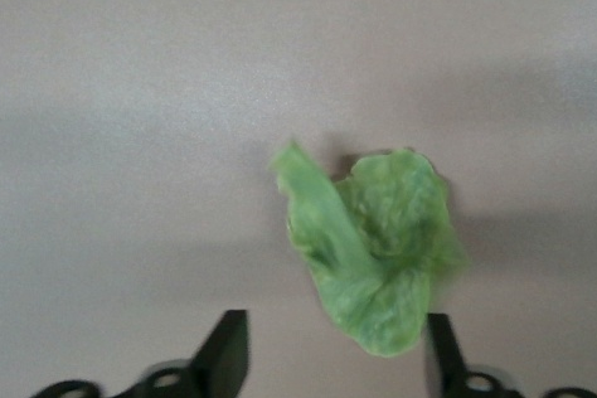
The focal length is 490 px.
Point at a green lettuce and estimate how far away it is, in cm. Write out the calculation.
Location: (372, 234)
Opposite edges: (355, 164), (405, 350)
Size in pixels = √((405 - 355)² + (350 - 164)²) = 193 px
Real size ≈ 11.3 cm
Depth = focal length × real size / size in pixels = 490 × 11.3 / 193 = 28.7 cm
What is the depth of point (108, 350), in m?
0.297
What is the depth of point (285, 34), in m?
0.263
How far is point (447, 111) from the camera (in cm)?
26.3
